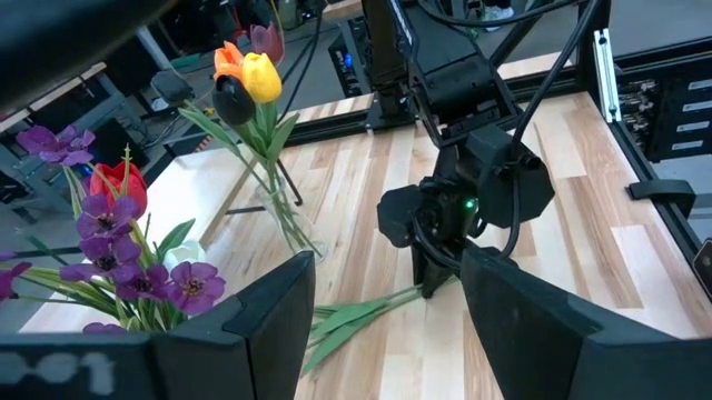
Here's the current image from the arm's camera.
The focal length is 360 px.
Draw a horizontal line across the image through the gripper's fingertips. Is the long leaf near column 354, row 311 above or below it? Below.
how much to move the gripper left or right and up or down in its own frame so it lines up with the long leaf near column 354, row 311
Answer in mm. Left 16 millimetres, down 232 millimetres.
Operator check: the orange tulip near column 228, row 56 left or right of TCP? Left.
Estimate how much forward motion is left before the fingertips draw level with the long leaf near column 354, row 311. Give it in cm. ~28.9 centimetres.
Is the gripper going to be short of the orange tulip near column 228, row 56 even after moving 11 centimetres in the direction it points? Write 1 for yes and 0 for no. 1
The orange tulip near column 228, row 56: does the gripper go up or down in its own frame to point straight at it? Up.
